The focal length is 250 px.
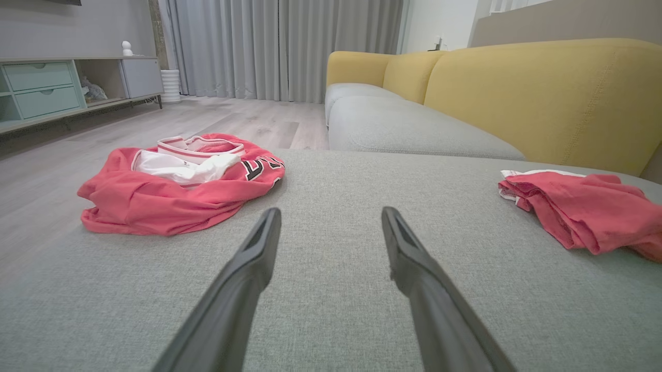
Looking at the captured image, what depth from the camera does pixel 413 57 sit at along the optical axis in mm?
1941

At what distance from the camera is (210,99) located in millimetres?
3400

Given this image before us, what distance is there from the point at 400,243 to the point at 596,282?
0.28m

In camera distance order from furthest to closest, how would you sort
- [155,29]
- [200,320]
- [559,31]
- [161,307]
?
[155,29] > [559,31] > [161,307] > [200,320]

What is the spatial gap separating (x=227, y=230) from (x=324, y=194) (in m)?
0.12

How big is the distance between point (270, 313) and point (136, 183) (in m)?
0.19

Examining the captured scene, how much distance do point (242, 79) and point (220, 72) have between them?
31.2 centimetres

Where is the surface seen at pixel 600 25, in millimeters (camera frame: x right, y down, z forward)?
(954, -613, 820)

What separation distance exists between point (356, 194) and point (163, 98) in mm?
3402

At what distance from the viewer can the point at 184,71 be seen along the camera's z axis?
11.312 feet

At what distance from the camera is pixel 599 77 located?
0.61 m

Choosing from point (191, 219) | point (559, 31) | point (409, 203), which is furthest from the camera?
point (559, 31)

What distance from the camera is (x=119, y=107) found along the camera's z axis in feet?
8.37

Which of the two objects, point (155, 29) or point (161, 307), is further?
point (155, 29)

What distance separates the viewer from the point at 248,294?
2.82 inches

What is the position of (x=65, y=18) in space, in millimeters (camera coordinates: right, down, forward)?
(-2073, -1395, 1797)

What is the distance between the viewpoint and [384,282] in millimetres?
216

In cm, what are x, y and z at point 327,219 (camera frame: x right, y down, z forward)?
(-0.5, 2.5, 28.1)

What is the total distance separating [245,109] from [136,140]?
4.612ft

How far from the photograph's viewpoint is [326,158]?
0.45 metres

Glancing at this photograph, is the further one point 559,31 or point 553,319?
point 559,31

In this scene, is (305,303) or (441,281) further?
(305,303)

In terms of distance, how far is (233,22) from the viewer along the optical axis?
3.23m
